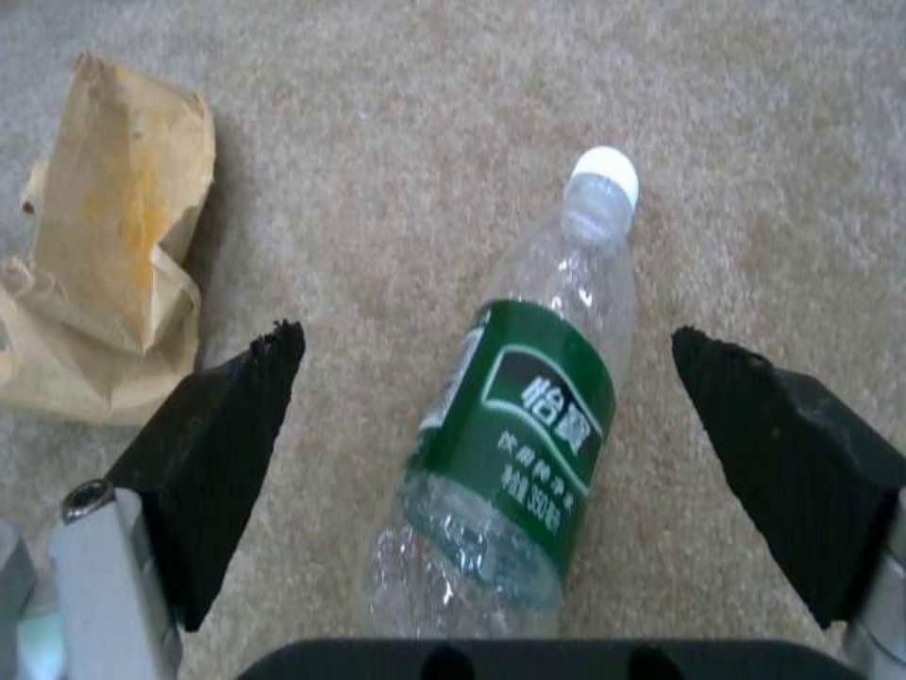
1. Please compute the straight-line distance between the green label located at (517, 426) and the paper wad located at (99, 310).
about 18.1 centimeters
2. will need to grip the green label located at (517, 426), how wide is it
about 5.0 centimeters
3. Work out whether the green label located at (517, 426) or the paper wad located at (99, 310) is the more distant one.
the paper wad
